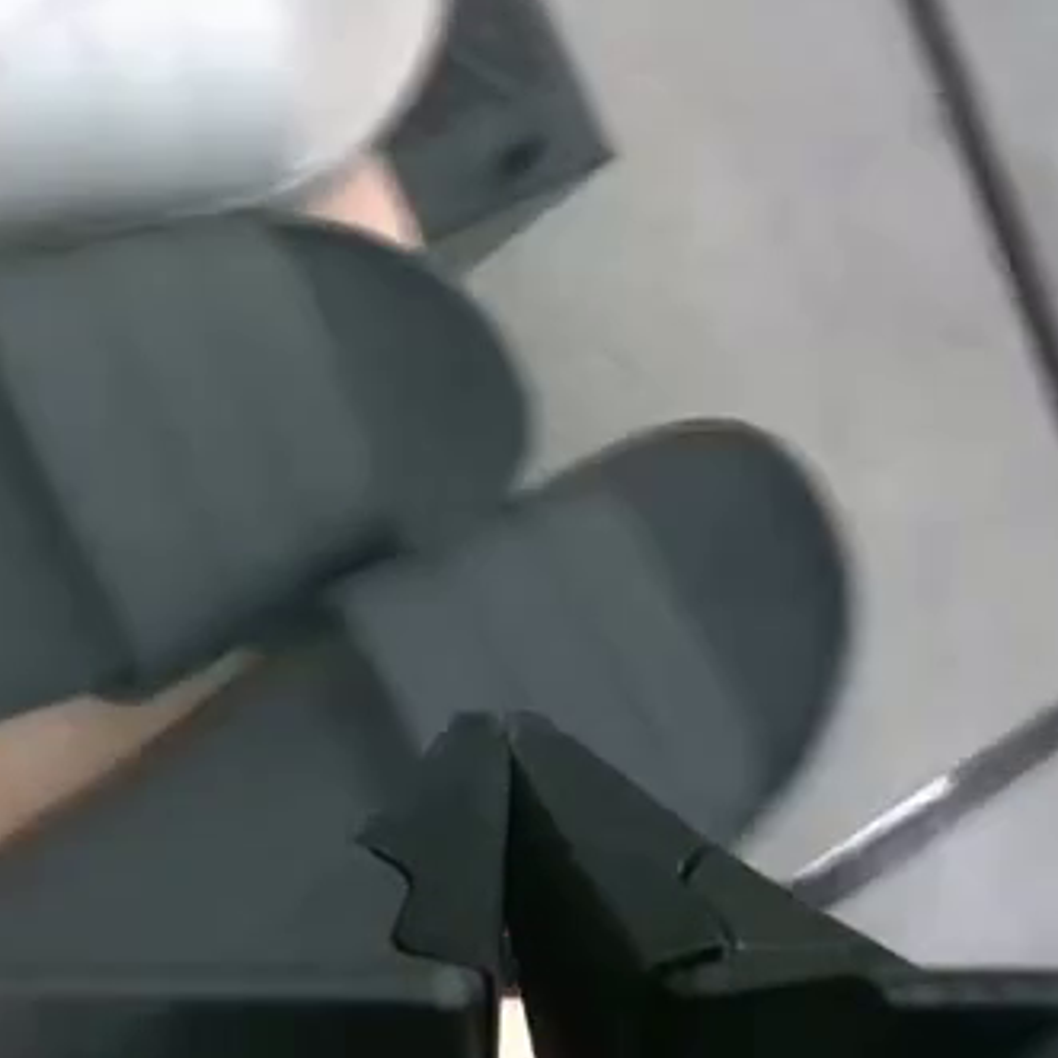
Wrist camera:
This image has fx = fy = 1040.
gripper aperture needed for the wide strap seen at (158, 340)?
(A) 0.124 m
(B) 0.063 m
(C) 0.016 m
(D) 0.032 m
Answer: B
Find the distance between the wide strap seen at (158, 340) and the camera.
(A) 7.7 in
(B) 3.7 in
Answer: A
